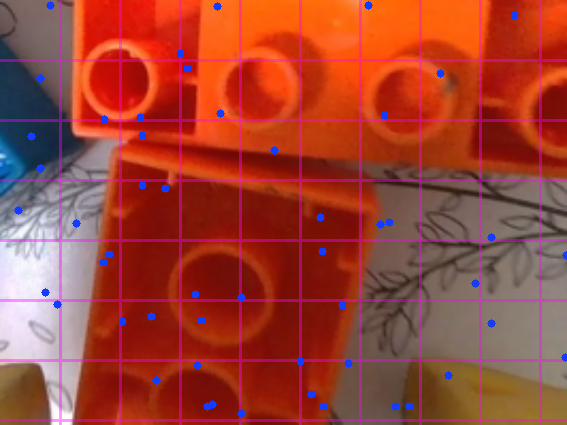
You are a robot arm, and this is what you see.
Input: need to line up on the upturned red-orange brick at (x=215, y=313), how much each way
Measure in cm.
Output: 0.2 cm to the left, 2.1 cm up
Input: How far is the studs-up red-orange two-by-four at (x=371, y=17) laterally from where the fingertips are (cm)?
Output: 1.5 cm to the right
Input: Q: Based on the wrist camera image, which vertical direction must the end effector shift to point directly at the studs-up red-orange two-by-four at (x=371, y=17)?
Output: up
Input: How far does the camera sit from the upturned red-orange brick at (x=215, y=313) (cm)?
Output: 7.7 cm
